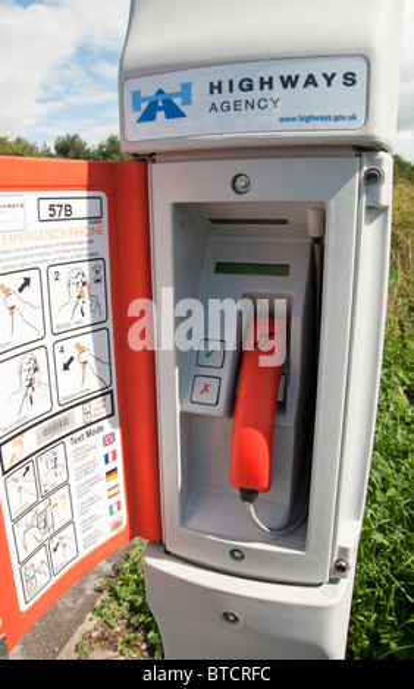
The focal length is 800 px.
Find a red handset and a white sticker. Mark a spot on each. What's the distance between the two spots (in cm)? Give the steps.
Red handset: pixel (257, 405), depth ≈ 90.0 cm
White sticker: pixel (247, 100), depth ≈ 78.2 cm
Offset in the image plane ≈ 31.0 cm
Depth offset = 90.0 - 78.2 = 11.8 cm
Straight-line distance = sqrt(offset in the image plane^2 + depth offset^2) = sqrt(31.0^2 + 11.8^2) = 33.2 cm
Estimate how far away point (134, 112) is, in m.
0.831
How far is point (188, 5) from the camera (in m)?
0.818
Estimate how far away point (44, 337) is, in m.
0.856
